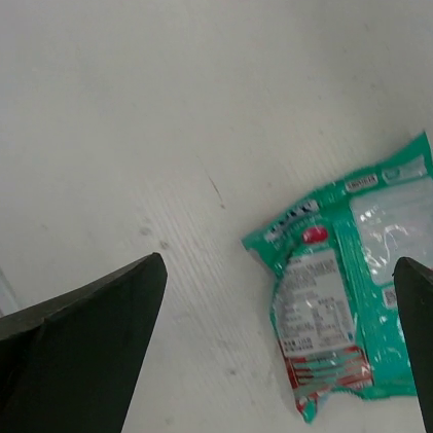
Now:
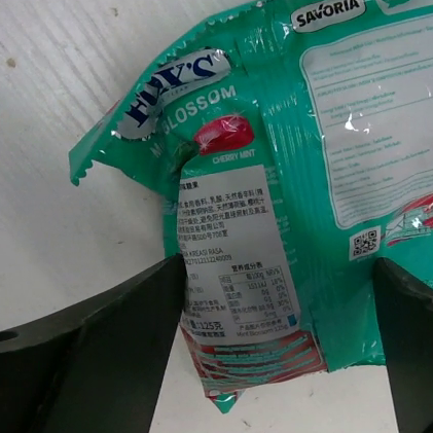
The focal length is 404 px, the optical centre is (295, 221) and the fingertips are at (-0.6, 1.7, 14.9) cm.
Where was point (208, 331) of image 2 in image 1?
[302, 346]
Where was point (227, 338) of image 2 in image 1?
[314, 349]
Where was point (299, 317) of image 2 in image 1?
[354, 335]
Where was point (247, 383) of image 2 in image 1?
[324, 383]
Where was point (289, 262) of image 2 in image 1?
[348, 299]
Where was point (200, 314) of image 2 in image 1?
[299, 334]
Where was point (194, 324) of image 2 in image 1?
[295, 343]
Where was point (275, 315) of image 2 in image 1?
[340, 331]
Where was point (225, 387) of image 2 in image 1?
[310, 391]
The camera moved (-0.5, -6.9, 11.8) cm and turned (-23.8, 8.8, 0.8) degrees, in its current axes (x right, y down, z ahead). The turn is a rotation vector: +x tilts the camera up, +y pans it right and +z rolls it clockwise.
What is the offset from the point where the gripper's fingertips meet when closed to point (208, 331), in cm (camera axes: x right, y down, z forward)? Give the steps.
Same point in image 1: (302, 346)
Lens distortion: small
Without the rotation = (302, 346) rotated by (23.8, -8.8, -0.8) degrees = (240, 175)
Shift in y = 175 - 331 = -156 px
Pixels from centre = 175 - 221 = -46 px
Depth = (focal length * move down - pixels from centre * move ahead) / shift = (404 * (-6.9) - (-46) * 11.8) / (-156) = (-2787.6 - (-542.8)) / (-156) = -2244.8 / (-156) = 14.4 cm
Right of the camera = (x - centre x) * depth / focal length = (208 - 295) * 14.4 / 404 = -3.1 cm
Down from the camera = (y - centre y) * depth / focal length = (331 - 221) * 14.4 / 404 = 3.9 cm
From the fingertips = (right, down, depth) - fingertips = (-3.1, 3.9, 14.4) - (-0.6, 1.7, 14.9) = (-2.5, 2.2, -0.5) cm
If I closed now, would that point be between the fingertips? maybe
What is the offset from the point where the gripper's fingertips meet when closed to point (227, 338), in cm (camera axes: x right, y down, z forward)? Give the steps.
Same point in image 1: (314, 349)
Lens distortion: small
Without the rotation = (314, 349) rotated by (23.8, -8.8, -0.8) degrees = (252, 177)
Shift in y = 177 - 338 = -161 px
Pixels from centre = 177 - 221 = -44 px
Depth = (focal length * move down - pixels from centre * move ahead) / shift = (404 * (-6.9) - (-44) * 11.8) / (-161) = (-2787.6 - (-519.2)) / (-161) = -2268.4 / (-161) = 14.1 cm
Right of the camera = (x - centre x) * depth / focal length = (227 - 295) * 14.1 / 404 = -2.4 cm
Down from the camera = (y - centre y) * depth / focal length = (338 - 221) * 14.1 / 404 = 4.1 cm
From the fingertips = (right, down, depth) - fingertips = (-2.4, 4.1, 14.1) - (-0.6, 1.7, 14.9) = (-1.8, 2.4, -0.8) cm
If I closed now, would that point be between the fingertips? yes
